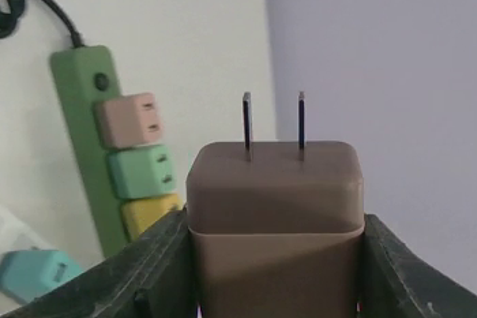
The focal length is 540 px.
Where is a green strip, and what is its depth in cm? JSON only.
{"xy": [83, 73], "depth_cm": 43.5}
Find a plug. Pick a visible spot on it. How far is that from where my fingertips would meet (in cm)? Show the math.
Where the fingertips would meet: pixel (286, 218), depth: about 15.0 cm
Plug: pixel (274, 206), depth: about 11.8 cm
Forward = object depth - fingertip depth = 11.8 - 15.0 = -3.2 cm
Right of the fingertips: about -0.2 cm
Down from the fingertips: about -0.6 cm
Total distance = sqrt(forward^2 + right^2 + down^2) = sqrt((-3.2)^2 + (-0.2)^2 + (-0.6)^2) = 3.3 cm
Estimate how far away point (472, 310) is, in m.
0.079
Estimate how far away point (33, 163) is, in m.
0.414
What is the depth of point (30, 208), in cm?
40.9
